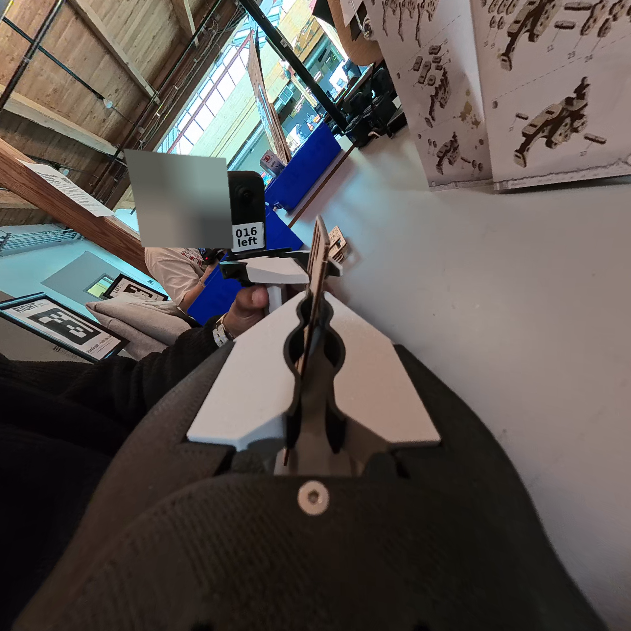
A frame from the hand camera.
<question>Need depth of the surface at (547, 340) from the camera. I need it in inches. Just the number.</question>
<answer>4.7</answer>
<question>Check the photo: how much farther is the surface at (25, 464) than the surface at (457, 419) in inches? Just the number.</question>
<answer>7.6</answer>
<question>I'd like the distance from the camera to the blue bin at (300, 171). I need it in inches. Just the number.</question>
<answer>35.2</answer>
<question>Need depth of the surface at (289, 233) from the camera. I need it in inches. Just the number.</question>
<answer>21.3</answer>
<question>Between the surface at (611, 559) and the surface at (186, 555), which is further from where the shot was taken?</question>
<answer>surface at (611, 559)</answer>
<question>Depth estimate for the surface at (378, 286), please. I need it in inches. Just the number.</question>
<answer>9.8</answer>
